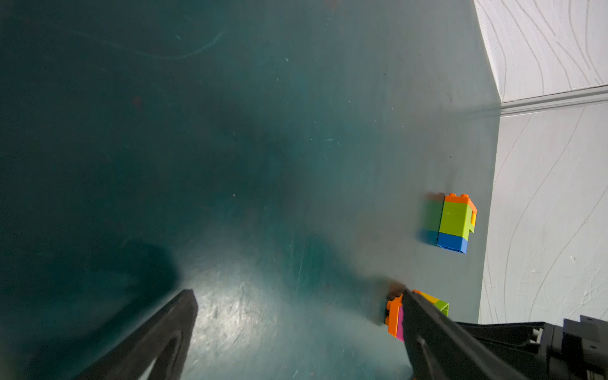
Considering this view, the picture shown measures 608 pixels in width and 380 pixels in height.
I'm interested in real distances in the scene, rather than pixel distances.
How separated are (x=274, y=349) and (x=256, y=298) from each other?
0.127 feet

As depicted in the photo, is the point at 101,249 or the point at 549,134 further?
the point at 549,134

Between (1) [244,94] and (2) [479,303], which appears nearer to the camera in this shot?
(1) [244,94]

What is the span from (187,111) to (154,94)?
0.044ft

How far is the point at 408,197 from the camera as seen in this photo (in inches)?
9.88

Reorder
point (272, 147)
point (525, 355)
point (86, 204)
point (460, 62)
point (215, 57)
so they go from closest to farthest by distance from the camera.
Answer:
point (86, 204)
point (215, 57)
point (272, 147)
point (525, 355)
point (460, 62)

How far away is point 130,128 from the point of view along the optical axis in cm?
8.5

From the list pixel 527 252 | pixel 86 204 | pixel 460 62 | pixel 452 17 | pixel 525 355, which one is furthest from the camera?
pixel 527 252

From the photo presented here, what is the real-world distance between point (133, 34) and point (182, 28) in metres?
0.020

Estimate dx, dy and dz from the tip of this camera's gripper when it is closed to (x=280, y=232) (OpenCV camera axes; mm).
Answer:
(-13, -22, 40)

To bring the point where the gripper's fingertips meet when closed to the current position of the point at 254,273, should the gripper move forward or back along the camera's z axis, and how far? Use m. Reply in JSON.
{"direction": "forward", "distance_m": 0.029}

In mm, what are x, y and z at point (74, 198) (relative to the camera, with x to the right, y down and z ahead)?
(-81, 5, 76)

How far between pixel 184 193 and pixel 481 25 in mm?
630

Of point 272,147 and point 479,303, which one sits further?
point 479,303

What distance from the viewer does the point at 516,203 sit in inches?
22.90

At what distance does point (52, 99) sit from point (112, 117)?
0.015 m

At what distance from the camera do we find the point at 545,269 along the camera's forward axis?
526 millimetres

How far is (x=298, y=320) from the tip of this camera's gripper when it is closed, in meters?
0.066

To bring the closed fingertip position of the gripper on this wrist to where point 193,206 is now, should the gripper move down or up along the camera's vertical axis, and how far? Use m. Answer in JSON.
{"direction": "up", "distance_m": 0.041}

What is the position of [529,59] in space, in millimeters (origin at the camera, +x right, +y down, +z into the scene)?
(531, -272, 490)

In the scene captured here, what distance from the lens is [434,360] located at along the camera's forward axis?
0.257ft

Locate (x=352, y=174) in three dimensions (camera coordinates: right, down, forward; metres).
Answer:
(0.044, -0.008, 0.180)

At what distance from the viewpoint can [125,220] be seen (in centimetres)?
8.5

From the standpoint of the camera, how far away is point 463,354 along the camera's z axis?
0.062 m

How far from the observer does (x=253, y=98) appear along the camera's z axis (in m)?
0.118

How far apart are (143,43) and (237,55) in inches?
1.62

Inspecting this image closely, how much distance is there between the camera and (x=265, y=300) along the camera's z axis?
0.131m
